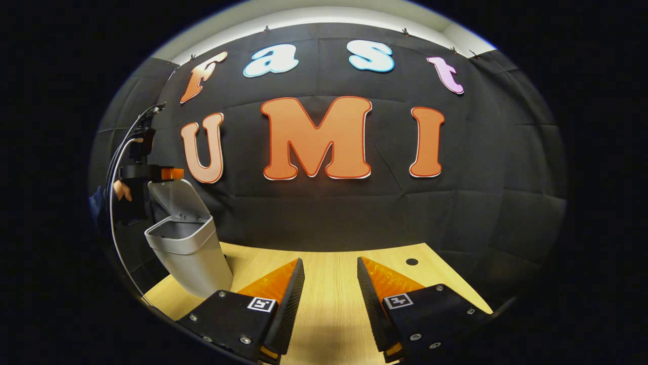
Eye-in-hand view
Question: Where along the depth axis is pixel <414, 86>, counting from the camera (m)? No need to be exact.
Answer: Approx. 0.46 m.

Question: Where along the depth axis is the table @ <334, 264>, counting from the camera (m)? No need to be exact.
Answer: Approx. 0.63 m.

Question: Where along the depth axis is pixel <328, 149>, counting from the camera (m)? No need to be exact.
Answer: Approx. 0.55 m.

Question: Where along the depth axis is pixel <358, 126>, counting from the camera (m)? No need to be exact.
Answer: Approx. 0.52 m.

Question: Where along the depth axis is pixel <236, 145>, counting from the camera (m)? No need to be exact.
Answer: Approx. 0.55 m.

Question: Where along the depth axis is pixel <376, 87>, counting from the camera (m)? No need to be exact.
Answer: Approx. 0.47 m.

